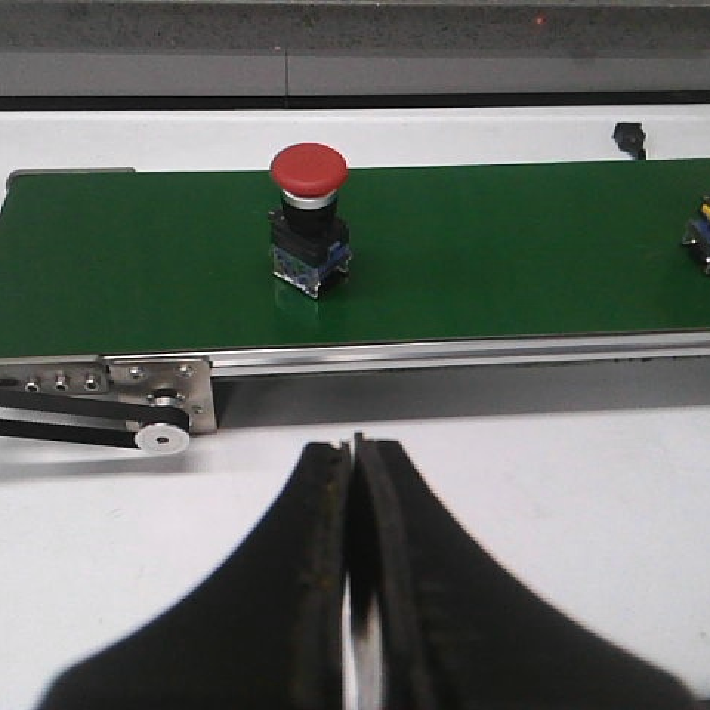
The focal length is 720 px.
width of the red button located at (306, 169) in scene - 1.4 inches
measured depth of the red button located at (306, 169) - 13.8 inches
